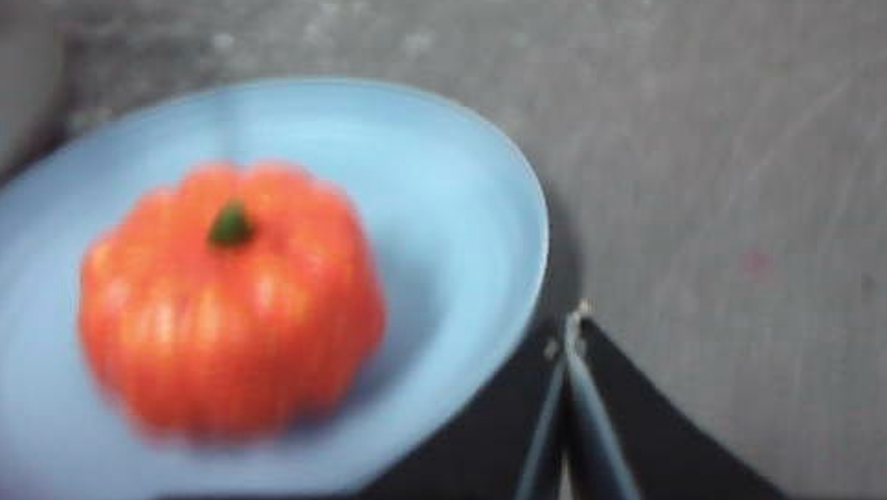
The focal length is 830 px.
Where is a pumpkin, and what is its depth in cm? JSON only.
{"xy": [232, 309], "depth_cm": 20.7}
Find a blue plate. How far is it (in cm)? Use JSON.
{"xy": [445, 190], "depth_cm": 32.0}
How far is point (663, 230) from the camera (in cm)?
30.9
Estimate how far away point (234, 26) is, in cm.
43.9
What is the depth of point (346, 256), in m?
0.229
